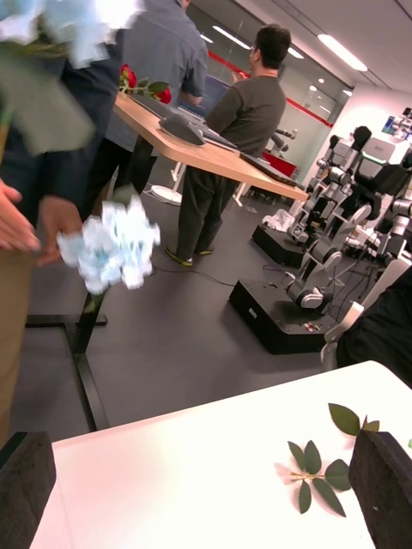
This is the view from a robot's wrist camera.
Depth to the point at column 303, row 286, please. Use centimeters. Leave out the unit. 237.3
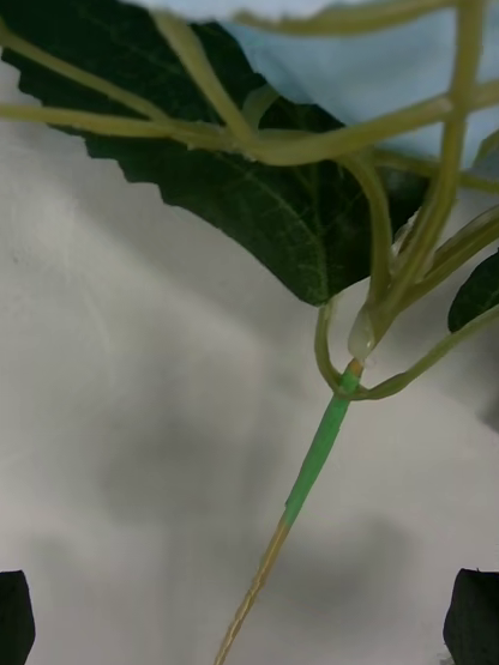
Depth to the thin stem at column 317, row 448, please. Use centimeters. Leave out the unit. 12.5
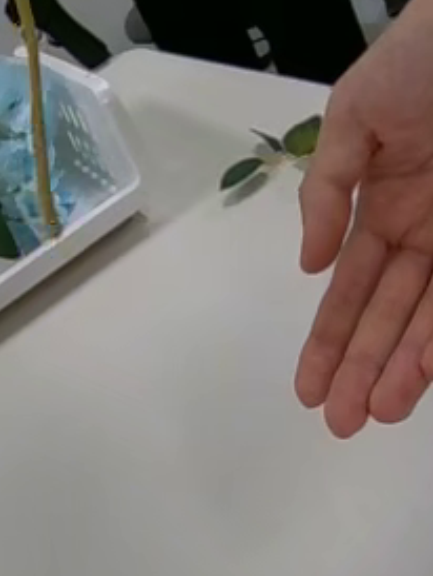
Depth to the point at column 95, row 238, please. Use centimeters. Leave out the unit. 70.3
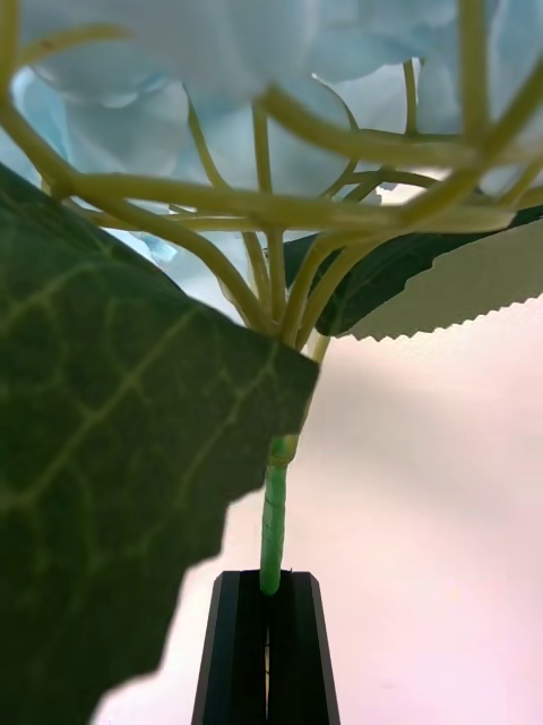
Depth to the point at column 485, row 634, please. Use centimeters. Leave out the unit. 37.5
